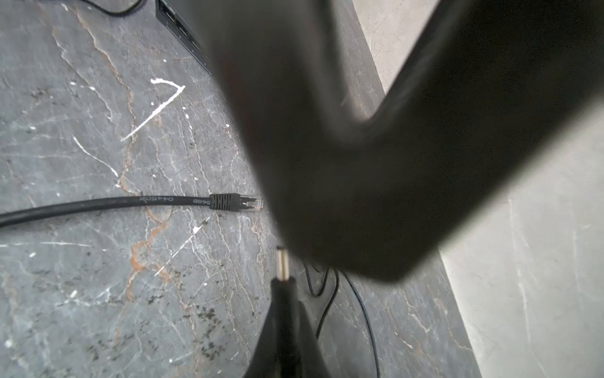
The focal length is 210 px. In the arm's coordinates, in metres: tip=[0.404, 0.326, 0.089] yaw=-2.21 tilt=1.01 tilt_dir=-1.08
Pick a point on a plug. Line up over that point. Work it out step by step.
Plug: at (282, 265)
Going straight down, the gripper lands at: (226, 301)
Offset right in the image ≈ -0.024 m (as if seen from straight overhead; perspective puts the point's pixel right of the landing spot)
Offset up in the image ≈ 0.015 m
Image right, in the arm's axes = (cos(yaw), sin(yaw)) = (cos(-2.21), sin(-2.21)) = (-0.597, -0.803)
Image up, in the arm's axes = (-sin(yaw), cos(yaw)) = (0.803, -0.597)
Move = offset right * image right + offset up * image up = -0.024 * (-0.597, -0.803) + 0.015 * (0.803, -0.597) = (0.026, 0.010) m
Target = tip + move = (0.404, 0.326) + (0.026, 0.010) = (0.430, 0.336) m
Length of the move = sqrt(0.026^2 + 0.010^2) = 0.028 m
Lined up already (within 0.02 m)? 0.028 >= 0.02, so no
